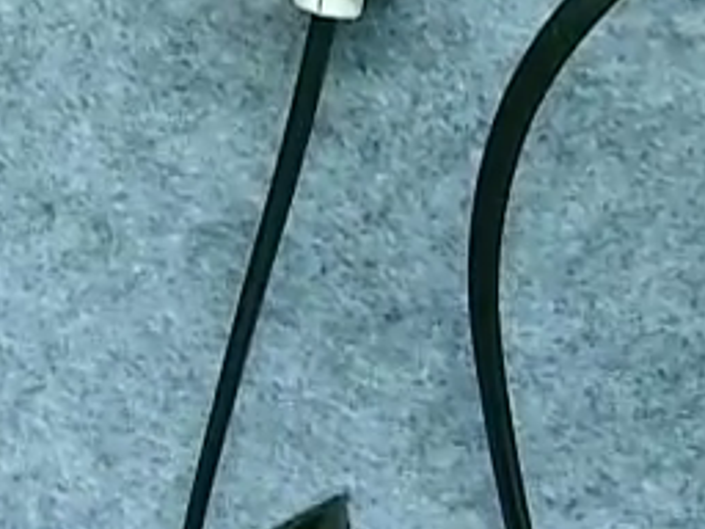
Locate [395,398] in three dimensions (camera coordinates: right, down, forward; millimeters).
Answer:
(7, 22, 200)

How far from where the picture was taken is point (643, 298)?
0.188 metres

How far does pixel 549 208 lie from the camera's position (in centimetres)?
18.8

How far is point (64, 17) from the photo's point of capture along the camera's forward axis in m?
0.201

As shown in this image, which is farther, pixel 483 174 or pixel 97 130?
pixel 97 130

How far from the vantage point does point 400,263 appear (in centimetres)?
19.6

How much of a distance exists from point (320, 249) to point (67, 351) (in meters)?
0.048

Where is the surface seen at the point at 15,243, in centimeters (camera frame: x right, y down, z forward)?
(-5.6, -0.3, 21.1)

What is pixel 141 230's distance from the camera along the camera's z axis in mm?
205

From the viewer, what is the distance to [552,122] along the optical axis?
0.186m

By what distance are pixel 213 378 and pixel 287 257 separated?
0.98 inches

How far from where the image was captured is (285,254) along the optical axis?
200 mm

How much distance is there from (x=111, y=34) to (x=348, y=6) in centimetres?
4.5

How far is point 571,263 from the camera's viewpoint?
0.621 ft

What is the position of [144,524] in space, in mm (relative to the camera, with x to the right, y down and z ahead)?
(-36, 45, 215)

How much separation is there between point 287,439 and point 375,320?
0.026m

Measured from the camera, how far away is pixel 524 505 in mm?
187

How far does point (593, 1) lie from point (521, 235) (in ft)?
0.149

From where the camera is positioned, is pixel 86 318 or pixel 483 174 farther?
pixel 86 318

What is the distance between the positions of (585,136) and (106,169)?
77 mm
